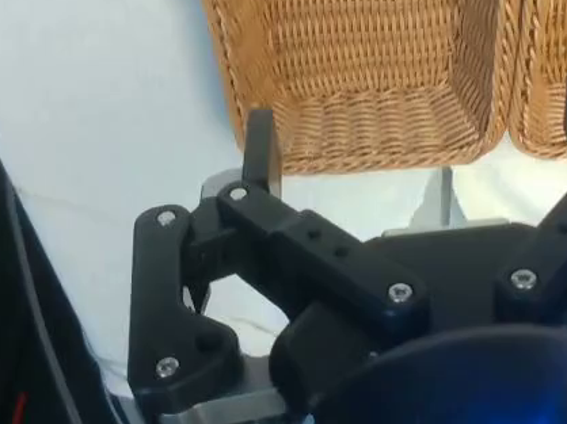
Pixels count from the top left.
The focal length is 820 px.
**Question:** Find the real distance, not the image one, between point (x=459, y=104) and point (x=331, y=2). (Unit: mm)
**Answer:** 124mm.

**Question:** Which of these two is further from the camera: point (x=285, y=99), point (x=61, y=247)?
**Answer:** Point (x=61, y=247).

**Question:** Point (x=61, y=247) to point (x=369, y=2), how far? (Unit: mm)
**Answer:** 388mm.

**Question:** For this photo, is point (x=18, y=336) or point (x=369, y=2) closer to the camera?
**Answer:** Point (x=369, y=2).

